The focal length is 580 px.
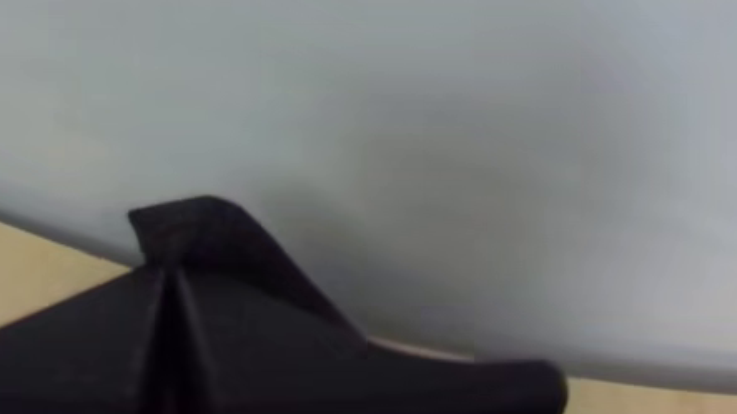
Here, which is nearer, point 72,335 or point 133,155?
point 72,335

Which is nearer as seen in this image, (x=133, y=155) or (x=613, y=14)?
(x=613, y=14)

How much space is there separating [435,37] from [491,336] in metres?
0.189

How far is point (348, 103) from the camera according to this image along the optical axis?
16.4 cm

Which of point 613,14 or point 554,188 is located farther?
point 554,188

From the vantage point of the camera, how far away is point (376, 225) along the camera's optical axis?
21.3 cm

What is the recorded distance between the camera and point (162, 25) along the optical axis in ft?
0.453

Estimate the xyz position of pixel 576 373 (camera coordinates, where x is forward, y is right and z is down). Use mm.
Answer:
(341, 139, 105)

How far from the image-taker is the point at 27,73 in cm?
15.0

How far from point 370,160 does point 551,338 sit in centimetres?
17.6

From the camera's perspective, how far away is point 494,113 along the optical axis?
0.168 meters

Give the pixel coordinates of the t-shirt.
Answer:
(215, 233)

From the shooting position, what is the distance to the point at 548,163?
0.612ft

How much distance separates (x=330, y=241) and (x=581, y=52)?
0.384 feet

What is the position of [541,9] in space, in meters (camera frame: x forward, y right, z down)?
(0.137, 0.047, -0.047)

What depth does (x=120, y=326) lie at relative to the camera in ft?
0.214

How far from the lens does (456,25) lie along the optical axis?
14.2 cm

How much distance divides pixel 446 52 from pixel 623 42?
5.2 cm
